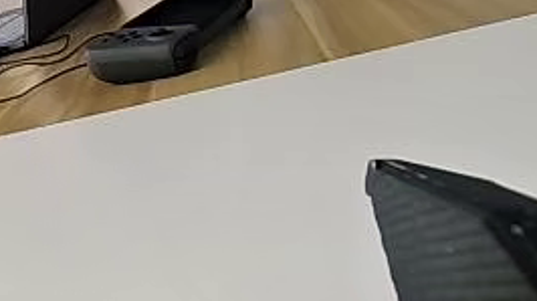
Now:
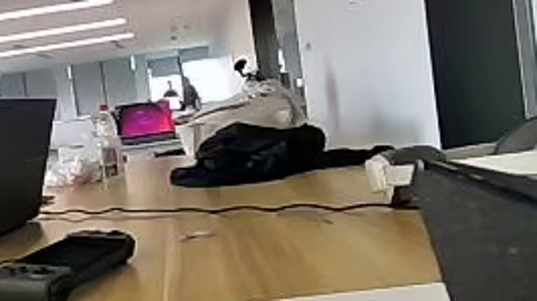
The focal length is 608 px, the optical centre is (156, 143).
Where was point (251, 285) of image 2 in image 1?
[437, 14]
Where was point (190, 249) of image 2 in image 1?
out of view
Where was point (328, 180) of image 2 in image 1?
out of view
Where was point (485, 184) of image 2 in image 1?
on the gripper
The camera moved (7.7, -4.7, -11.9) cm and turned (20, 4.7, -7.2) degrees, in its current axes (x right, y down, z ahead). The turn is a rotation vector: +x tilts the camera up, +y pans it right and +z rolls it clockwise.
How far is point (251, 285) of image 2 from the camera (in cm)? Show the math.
Same point in image 1: (437, 14)
Lens distortion: small
Corrected for the turn = (437, 14) rotated by (-20, -4.7, 7.2) degrees = (378, 261)
Shift in x = 378 - 251 = 127 px
Pixels from centre = 378 - 156 = 222 px
Depth = (focal length * move right - pixels from centre * move ahead) / shift = (608 * 7.7 - 222 * (-11.9)) / 127 = (4681.6 - (-2641.8)) / 127 = 7323.4 / 127 = 57.7 cm
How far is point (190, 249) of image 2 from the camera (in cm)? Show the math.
Same point in image 1: out of view, so can't triangulate
Estimated depth ≈ 76.4 cm
